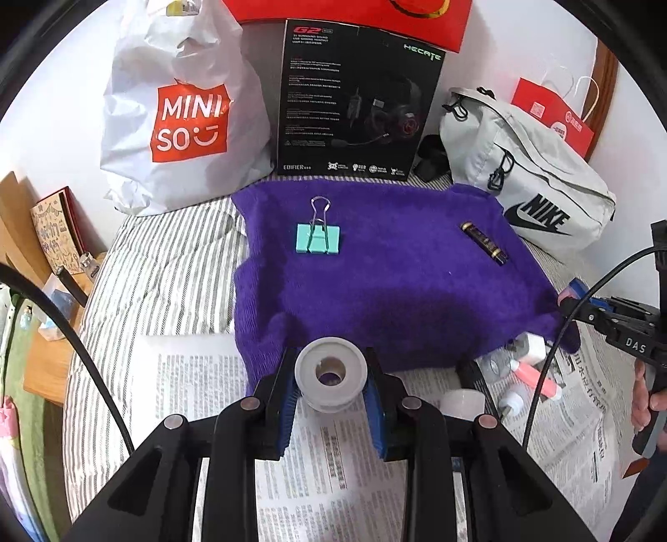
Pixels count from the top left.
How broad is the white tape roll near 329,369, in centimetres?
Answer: 2.8 cm
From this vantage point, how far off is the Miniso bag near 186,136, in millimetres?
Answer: 192 mm
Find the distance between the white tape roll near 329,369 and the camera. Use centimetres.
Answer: 10.4 cm
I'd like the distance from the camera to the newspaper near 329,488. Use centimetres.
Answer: 13.2 cm
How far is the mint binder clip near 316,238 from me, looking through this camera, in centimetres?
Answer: 24.5 cm
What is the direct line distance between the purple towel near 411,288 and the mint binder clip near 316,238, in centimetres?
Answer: 10.4 cm
